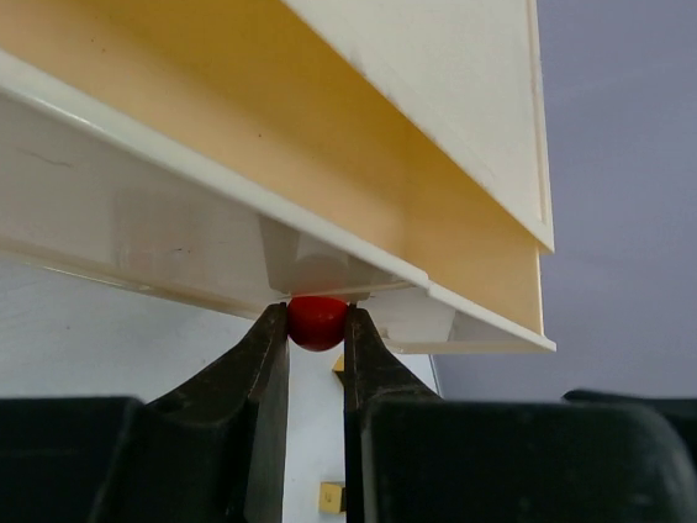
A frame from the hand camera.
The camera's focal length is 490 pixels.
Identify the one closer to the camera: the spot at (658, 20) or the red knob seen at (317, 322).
the red knob seen at (317, 322)
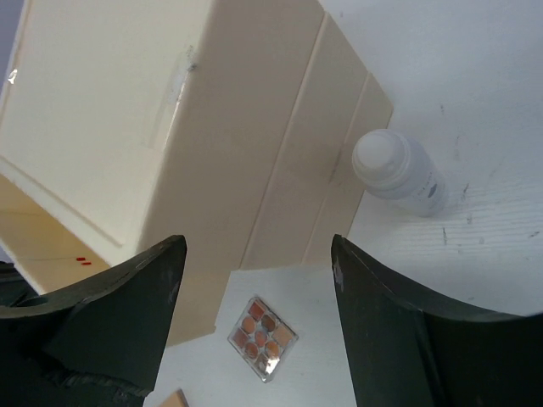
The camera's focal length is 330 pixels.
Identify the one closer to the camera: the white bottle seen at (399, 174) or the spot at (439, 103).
the white bottle seen at (399, 174)
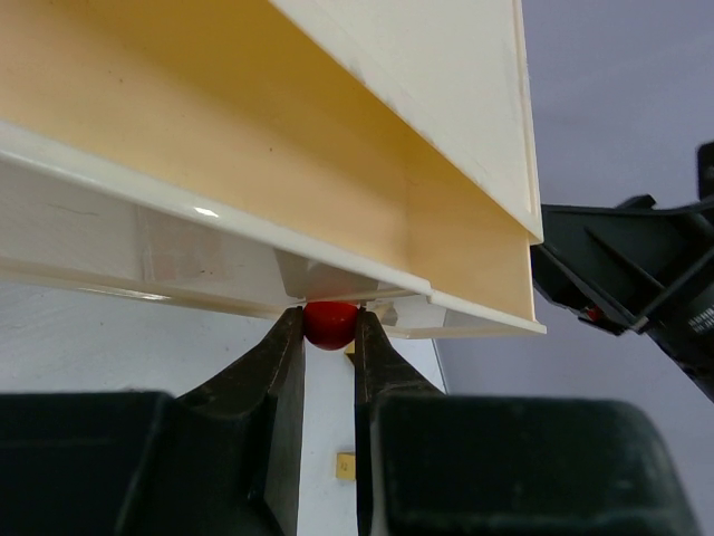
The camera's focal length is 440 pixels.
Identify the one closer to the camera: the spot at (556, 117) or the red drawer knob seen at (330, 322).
the red drawer knob seen at (330, 322)
